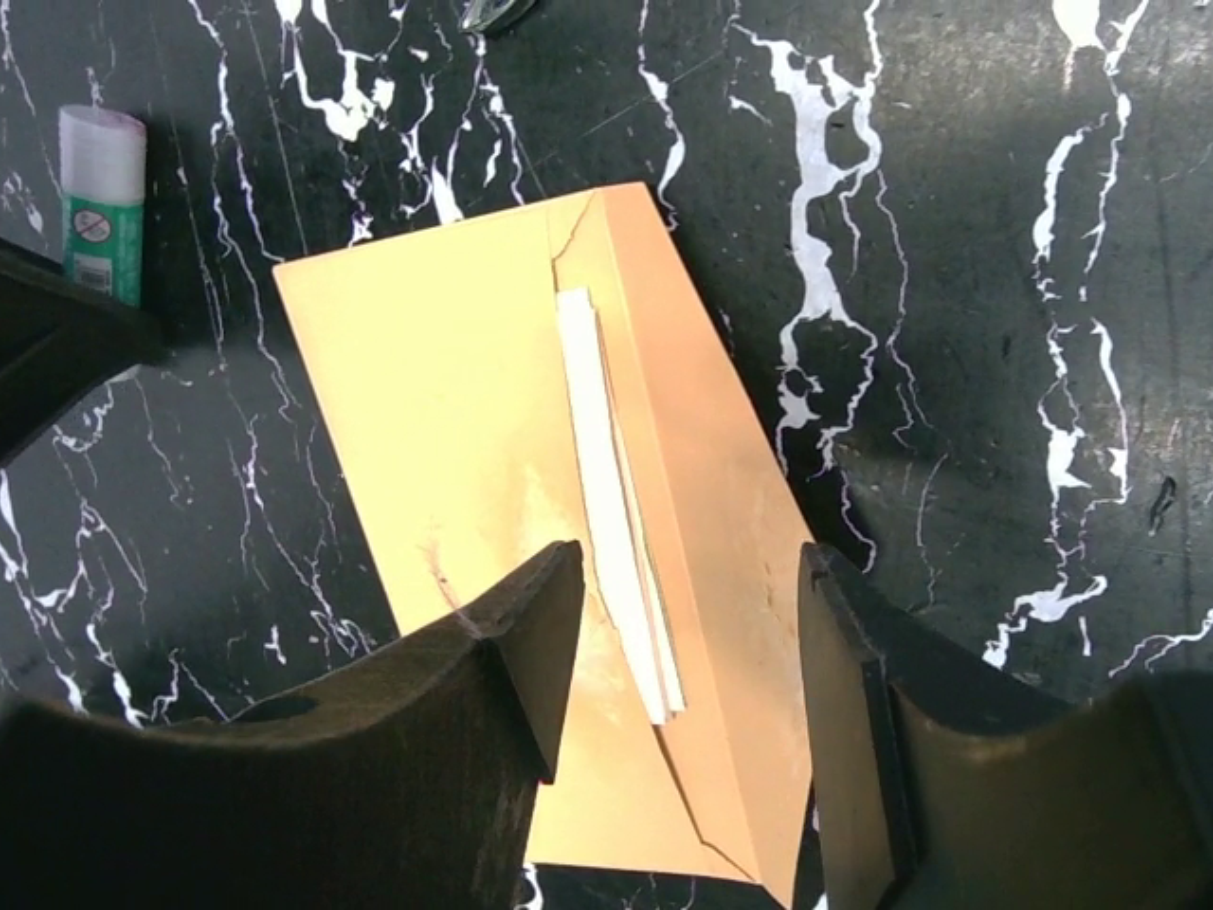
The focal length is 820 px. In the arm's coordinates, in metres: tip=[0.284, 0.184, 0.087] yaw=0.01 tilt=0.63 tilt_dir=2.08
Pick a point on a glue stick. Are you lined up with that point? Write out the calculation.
Glue stick: at (103, 133)
Where the gripper would land if it went straight down: (788, 444)
Offset right in the image ≈ -0.201 m
Offset up in the image ≈ 0.080 m
Image right, in the arm's axes = (cos(yaw), sin(yaw)) = (cos(0.01), sin(0.01)) = (1.000, 0.010)
Image up, in the arm's axes = (-sin(yaw), cos(yaw)) = (-0.010, 1.000)
Move = offset right × image right + offset up × image up = -0.201 × (1.000, 0.010) + 0.080 × (-0.010, 1.000) = (-0.202, 0.078) m
Goal = tip + move = (0.284, 0.184) + (-0.202, 0.078) = (0.082, 0.262) m
Length of the move = √((-0.202)² + 0.078²) = 0.217 m
Lined up (within 0.02 m)? 0.217 ≥ 0.02, so no
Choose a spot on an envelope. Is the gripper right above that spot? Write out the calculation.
Envelope: at (427, 311)
Where the gripper would land if it went straight down: (788, 444)
Offset right in the image ≈ -0.106 m
Offset up in the image ≈ 0.031 m
Image right, in the arm's axes = (cos(yaw), sin(yaw)) = (cos(0.01), sin(0.01)) = (1.000, 0.010)
Image up, in the arm's axes = (-sin(yaw), cos(yaw)) = (-0.010, 1.000)
Move = offset right × image right + offset up × image up = -0.106 × (1.000, 0.010) + 0.031 × (-0.010, 1.000) = (-0.106, 0.030) m
Goal = tip + move = (0.284, 0.184) + (-0.106, 0.030) = (0.178, 0.214) m
Length of the move = √((-0.106)² + 0.030²) = 0.110 m
Lined up (within 0.02 m)? 0.110 ≥ 0.02, so no
